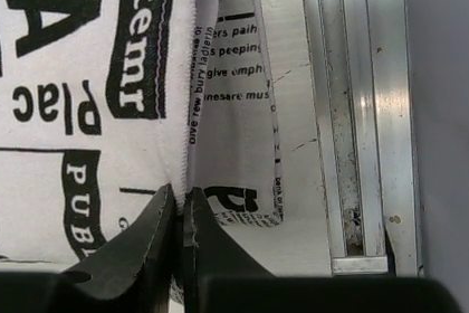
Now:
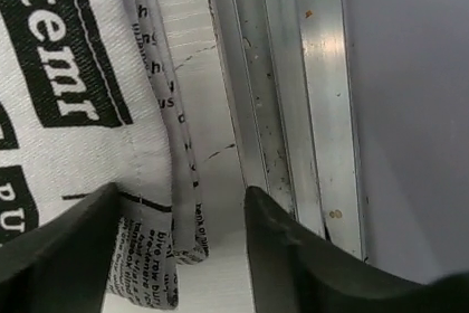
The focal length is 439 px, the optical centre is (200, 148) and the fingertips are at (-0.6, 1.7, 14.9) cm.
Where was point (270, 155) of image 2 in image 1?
[342, 158]
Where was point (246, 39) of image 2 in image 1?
[329, 64]
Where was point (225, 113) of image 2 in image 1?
[311, 114]
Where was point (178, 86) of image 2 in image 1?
[272, 85]
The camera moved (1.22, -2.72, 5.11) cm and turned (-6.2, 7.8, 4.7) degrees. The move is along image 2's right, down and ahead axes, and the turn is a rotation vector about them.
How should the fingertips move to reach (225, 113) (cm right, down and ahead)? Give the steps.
In image 1: (311, 114)
Lens distortion: small
Without the rotation = (311, 114) rotated by (6.2, -7.8, -4.7) degrees = (245, 60)
Shift in y = 60 - 113 = -53 px
Pixels from centre = 60 - 148 = -88 px
Depth = (focal length * move down - pixels from centre * move ahead) / shift = (439 * (-2.72) - (-88) * 5.11) / (-53) = (-1194.08 - (-449.68)) / (-53) = -744.4 / (-53) = 14.0 cm
Right of the camera = (x - centre x) * depth / focal length = (225 - 200) * 14.0 / 439 = 0.8 cm
Down from the camera = (y - centre y) * depth / focal length = (113 - 148) * 14.0 / 439 = -1.1 cm
Offset = (right, down, depth) - fingertips = (0.8, -1.1, 14.0) - (-0.6, 1.7, 14.9) = (1.4, -2.8, -0.9) cm
Between the fingers? no
